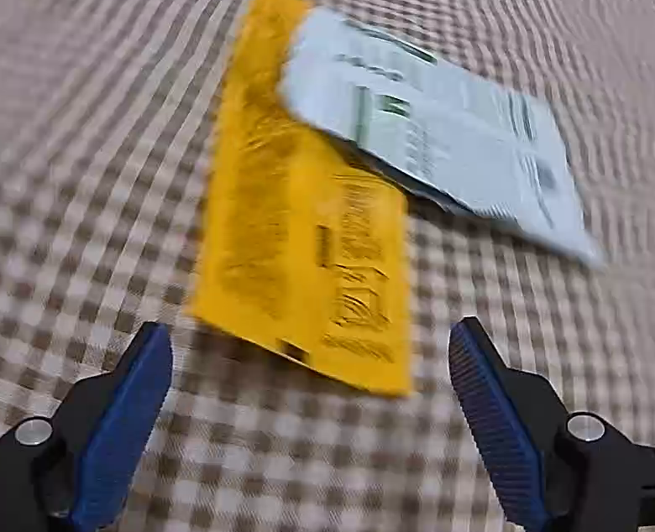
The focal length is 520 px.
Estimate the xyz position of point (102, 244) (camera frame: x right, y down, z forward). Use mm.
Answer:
(-85, -6, 183)

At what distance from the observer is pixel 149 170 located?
0.674ft

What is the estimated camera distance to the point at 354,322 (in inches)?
7.34

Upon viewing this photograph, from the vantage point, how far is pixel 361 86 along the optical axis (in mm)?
247

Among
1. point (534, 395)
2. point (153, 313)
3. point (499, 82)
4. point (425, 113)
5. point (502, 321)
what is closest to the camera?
point (534, 395)

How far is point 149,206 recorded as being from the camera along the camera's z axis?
7.73 inches

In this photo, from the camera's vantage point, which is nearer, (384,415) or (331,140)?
(384,415)

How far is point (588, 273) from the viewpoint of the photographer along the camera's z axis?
0.771 feet

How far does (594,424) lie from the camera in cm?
8.2

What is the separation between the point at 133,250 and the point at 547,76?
0.967 ft

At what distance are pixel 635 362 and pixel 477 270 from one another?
0.308ft

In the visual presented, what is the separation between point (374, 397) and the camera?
0.18m

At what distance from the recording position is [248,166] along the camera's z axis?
20.8cm

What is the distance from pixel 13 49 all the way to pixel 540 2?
1.380 ft

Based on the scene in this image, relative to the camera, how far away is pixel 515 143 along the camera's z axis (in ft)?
0.87

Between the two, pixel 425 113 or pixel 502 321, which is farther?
pixel 425 113

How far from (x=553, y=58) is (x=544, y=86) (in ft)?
0.15

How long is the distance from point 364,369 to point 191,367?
5.9 cm

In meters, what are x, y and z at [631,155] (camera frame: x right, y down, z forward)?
(0.204, -0.067, 0.298)

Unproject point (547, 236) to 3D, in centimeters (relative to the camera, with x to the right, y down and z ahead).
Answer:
(10.6, -1.2, 23.5)

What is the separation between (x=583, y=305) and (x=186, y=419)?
0.589 ft

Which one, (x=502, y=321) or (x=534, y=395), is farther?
(x=502, y=321)

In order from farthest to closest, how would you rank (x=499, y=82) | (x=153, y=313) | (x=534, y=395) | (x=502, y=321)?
(x=499, y=82) > (x=502, y=321) > (x=153, y=313) > (x=534, y=395)
